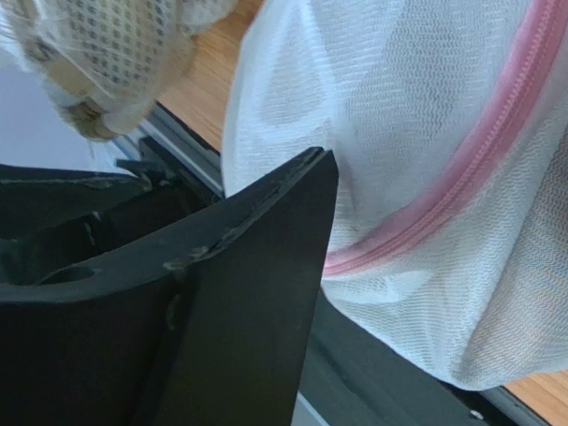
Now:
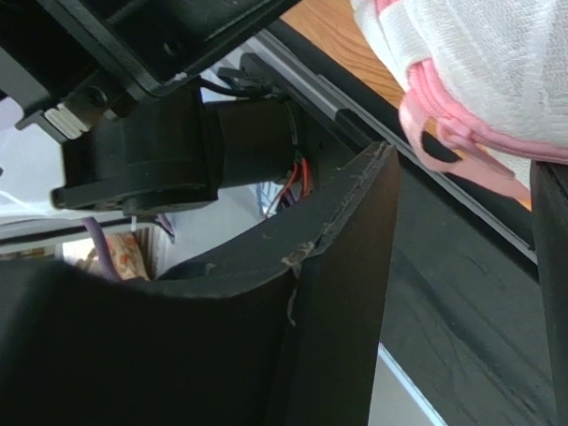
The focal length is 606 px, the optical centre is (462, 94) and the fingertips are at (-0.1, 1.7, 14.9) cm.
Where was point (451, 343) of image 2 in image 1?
[347, 394]
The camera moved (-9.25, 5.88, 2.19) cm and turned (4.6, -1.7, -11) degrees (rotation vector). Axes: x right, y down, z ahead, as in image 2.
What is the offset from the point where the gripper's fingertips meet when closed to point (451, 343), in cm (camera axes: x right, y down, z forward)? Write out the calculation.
In image 1: (347, 394)
Lens distortion: small
With the camera's turn undone = (347, 394) rotated by (-4.6, 1.7, 11) degrees = (299, 427)
Disparity in x = 299 − 451 = -152 px
Pixels from centre = 299 − 462 = -163 px
Depth = (focal length × move right − pixels from centre × move ahead) ÷ disparity = (606 × (-9.25) − (-163) × 2.19) ÷ (-152) = (-5605.5 − (-356.97)) ÷ (-152) = -5248.53 ÷ (-152) = 34.5 cm
Right of the camera = (x − centre x) × depth ÷ focal length = (451 − 462) × 34.5 ÷ 606 = -0.6 cm
Down from the camera = (y − centre y) × depth ÷ focal length = (343 − 94) × 34.5 ÷ 606 = 14.2 cm
Offset = (right, down, depth) − fingertips = (-0.6, 14.2, 34.5) − (-0.1, 1.7, 14.9) = (-0.5, 12.5, 19.6) cm
Between the fingers? no
